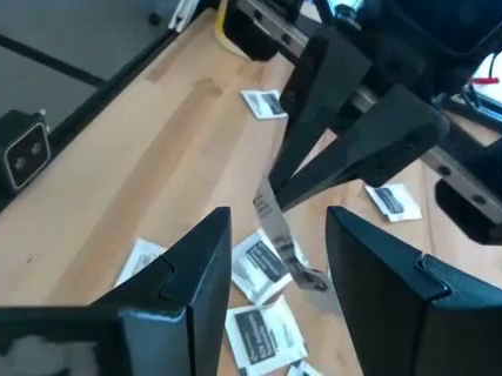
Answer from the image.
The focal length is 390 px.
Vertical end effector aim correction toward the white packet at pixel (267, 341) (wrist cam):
Down
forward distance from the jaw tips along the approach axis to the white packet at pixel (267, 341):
0.12 metres
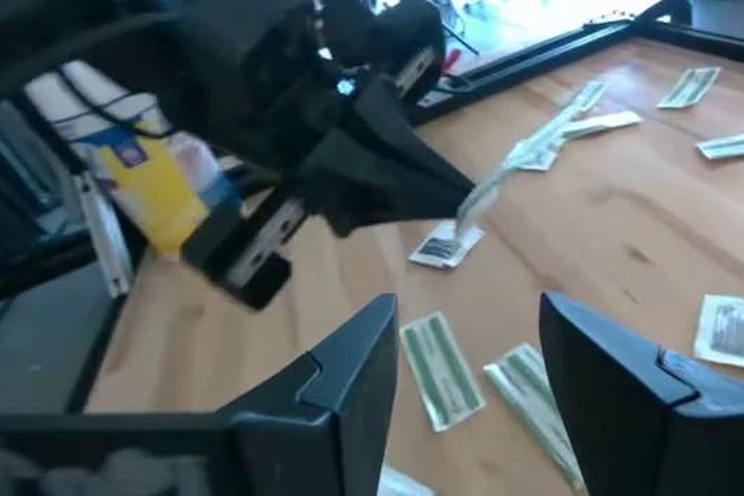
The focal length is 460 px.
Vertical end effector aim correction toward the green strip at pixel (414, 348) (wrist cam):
Down
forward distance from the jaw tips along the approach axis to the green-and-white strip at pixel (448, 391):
0.14 metres
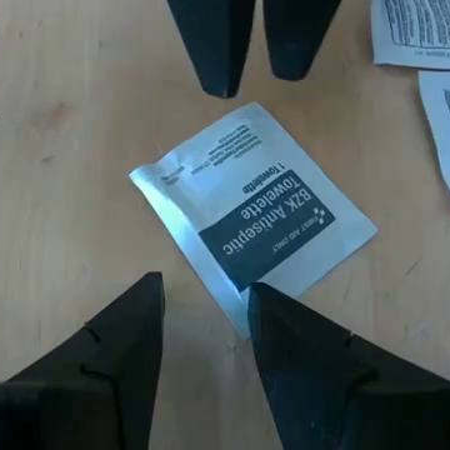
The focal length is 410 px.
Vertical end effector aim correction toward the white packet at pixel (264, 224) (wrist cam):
Up
